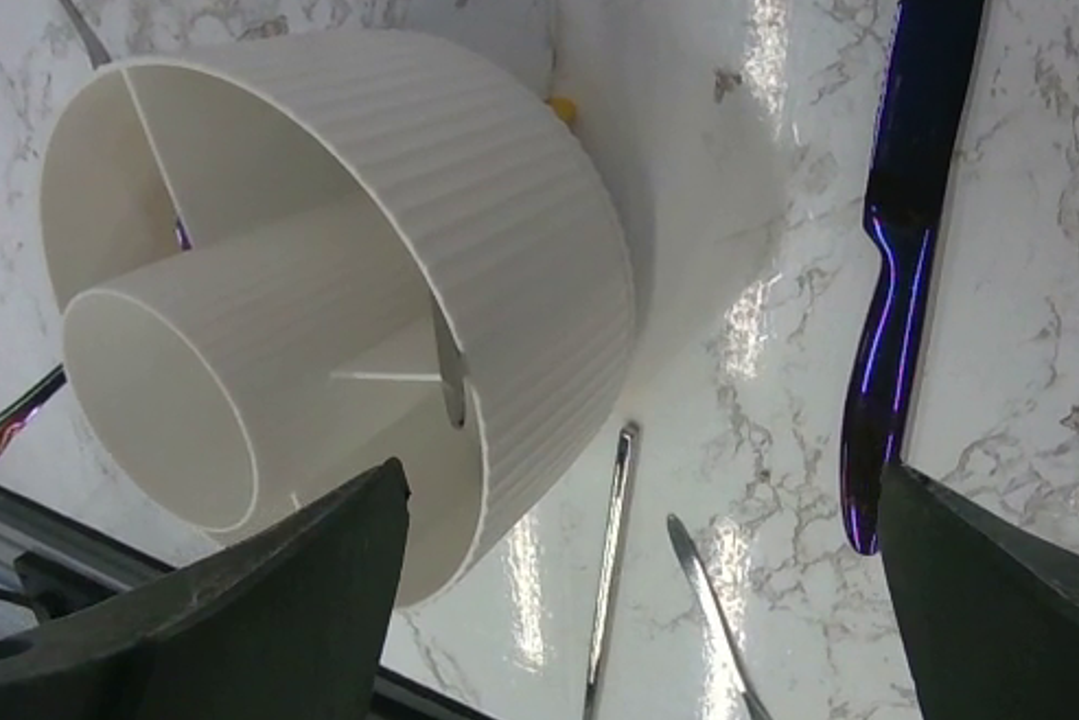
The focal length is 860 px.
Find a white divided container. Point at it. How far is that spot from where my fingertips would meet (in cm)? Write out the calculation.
Where the fingertips would meet: at (639, 487), depth: about 14.9 cm
White divided container: at (364, 180), depth: about 16.4 cm
Forward = object depth - fingertip depth = 16.4 - 14.9 = 1.5 cm
Right of the fingertips: about -5.3 cm
Down from the fingertips: about -5.7 cm
Distance = sqrt(forward^2 + right^2 + down^2) = sqrt(1.5^2 + (-5.3)^2 + (-5.7)^2) = 7.9 cm
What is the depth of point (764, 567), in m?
0.288
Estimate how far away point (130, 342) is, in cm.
20.2
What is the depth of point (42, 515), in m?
0.540
